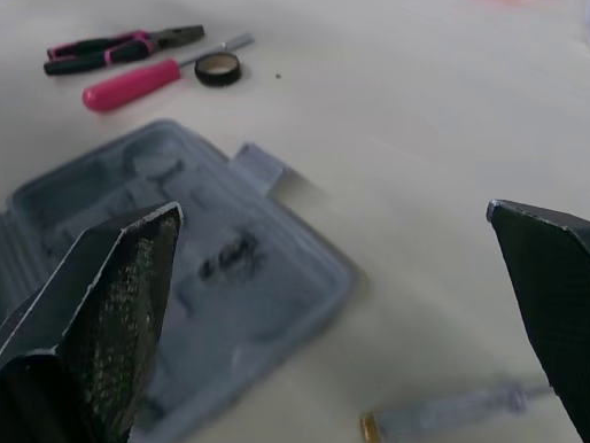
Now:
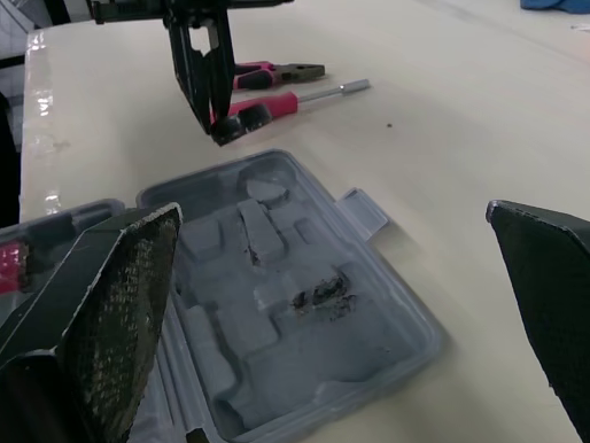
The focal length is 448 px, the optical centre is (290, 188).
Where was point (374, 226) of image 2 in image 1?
[271, 179]
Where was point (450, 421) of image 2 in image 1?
[371, 353]
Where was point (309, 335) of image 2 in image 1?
[221, 303]
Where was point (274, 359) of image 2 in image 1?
[188, 336]
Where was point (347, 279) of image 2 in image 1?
[252, 238]
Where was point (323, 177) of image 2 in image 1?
[215, 139]
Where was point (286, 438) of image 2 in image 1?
[208, 413]
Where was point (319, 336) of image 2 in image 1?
[231, 301]
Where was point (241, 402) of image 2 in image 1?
[157, 388]
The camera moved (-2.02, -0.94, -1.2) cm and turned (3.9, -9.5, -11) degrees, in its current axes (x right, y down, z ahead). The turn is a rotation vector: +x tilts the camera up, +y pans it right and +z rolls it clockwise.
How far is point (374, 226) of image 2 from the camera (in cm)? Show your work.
In image 1: (271, 179)
Lens distortion: small
Without the rotation = (271, 179) rotated by (-3.9, 9.5, 11) degrees = (344, 213)
Disparity in x = 344 − 374 = -30 px
Pixels from centre = 344 − 290 = 54 px
Depth = (focal length × move right − pixels from centre × move ahead) ÷ disparity = (448 × (-2.02) − 54 × (-1.2)) ÷ (-30) = (-904.96 − (-64.8)) ÷ (-30) = -840.16 ÷ (-30) = 28.0 cm
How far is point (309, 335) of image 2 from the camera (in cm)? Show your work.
In image 1: (221, 303)
Lens distortion: small
Without the rotation = (221, 303) rotated by (-3.9, 9.5, 11) degrees = (271, 326)
Disparity in x = 271 − 309 = -38 px
Pixels from centre = 271 − 290 = -19 px
Depth = (focal length × move right − pixels from centre × move ahead) ÷ disparity = (448 × (-2.02) − (-19) × (-1.2)) ÷ (-38) = (-904.96 − 22.8) ÷ (-38) = -927.76 ÷ (-38) = 24.4 cm
